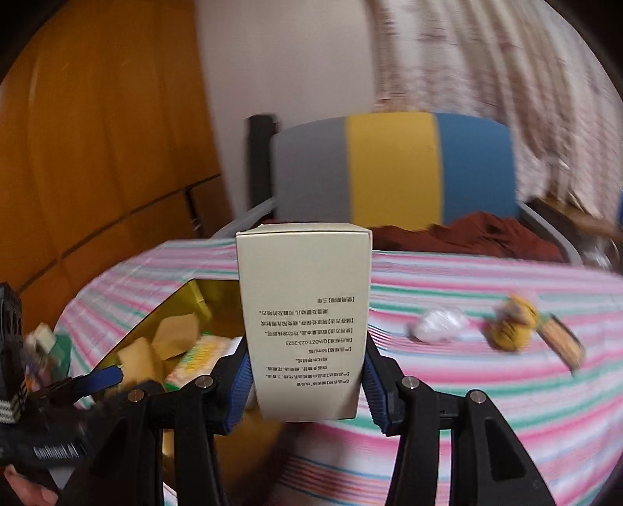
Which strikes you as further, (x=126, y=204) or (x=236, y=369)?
(x=126, y=204)

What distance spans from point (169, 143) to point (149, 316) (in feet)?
3.637

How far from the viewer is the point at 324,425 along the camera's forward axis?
0.630ft

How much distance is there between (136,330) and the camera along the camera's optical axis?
293 mm

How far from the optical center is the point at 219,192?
55.29 inches

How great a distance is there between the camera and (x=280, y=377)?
0.097 metres

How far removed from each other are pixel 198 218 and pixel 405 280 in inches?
47.89

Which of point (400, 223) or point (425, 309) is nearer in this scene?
point (425, 309)

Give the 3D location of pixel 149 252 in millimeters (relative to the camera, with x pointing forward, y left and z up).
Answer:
(787, 608, 78)

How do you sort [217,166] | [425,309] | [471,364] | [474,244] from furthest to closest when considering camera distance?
[217,166] > [474,244] > [425,309] > [471,364]

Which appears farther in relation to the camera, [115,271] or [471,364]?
[115,271]

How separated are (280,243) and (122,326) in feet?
1.663

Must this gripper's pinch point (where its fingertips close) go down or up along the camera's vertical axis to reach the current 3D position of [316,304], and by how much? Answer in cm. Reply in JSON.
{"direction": "up", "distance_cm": 2.4}

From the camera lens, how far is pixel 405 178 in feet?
2.737

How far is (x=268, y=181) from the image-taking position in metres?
1.157

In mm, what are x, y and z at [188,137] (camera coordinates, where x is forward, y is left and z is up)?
(1094, 673, 772)

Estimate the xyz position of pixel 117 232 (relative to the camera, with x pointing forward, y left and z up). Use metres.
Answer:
(0.792, 0.816, 0.171)

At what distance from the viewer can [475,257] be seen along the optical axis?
40.3cm

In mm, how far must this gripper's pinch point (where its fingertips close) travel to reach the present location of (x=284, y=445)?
135

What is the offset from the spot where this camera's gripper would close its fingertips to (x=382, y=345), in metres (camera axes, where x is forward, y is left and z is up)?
(0.139, -0.091, -0.052)

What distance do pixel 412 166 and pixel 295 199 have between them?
53.6 cm

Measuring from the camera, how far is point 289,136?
0.986m

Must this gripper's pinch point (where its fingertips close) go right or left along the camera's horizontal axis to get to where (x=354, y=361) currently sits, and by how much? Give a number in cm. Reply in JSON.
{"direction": "right", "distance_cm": 2.0}

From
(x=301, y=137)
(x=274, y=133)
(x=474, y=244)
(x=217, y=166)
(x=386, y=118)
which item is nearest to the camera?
(x=474, y=244)

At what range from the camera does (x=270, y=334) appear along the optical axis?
9.2cm

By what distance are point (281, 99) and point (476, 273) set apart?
1.270m

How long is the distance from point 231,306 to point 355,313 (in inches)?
13.16
